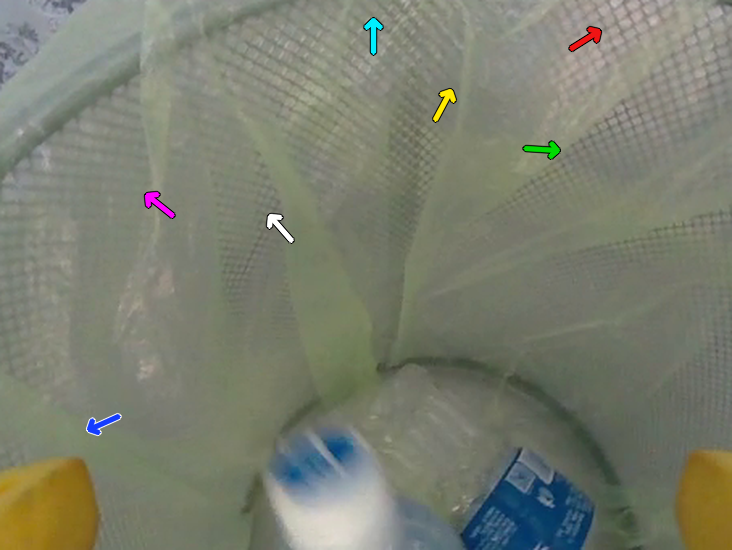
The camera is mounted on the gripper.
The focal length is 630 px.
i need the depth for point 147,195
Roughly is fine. about 156 millimeters
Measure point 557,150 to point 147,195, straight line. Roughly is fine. about 122 millimeters
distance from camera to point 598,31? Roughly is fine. about 157 millimeters
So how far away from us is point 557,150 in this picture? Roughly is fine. about 194 millimeters
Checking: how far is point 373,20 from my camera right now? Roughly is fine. about 157 millimeters
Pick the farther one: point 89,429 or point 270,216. point 270,216
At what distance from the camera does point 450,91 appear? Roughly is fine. about 179 millimeters
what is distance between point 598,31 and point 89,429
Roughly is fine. about 167 millimeters
